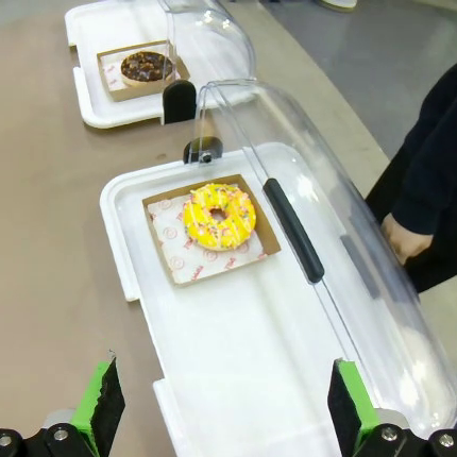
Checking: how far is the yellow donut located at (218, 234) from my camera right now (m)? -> 0.480 m
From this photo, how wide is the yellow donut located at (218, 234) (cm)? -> 9.3 cm
